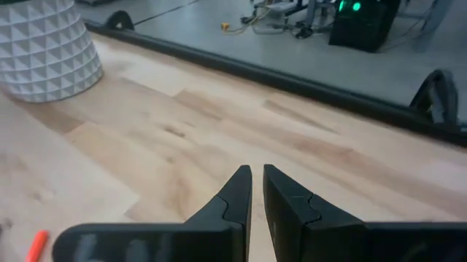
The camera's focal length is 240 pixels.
From the camera's perspective on the wrist, up or down to point at the orange pencil at (41, 237)?
down

What's the horizontal offset of the orange pencil at (41, 237) from the tool tip in this view? No need to be exact.
left by 165 mm

What's the approach distance from the fingertips to the orange pencil at (41, 237)? No need to be exact.
50 mm

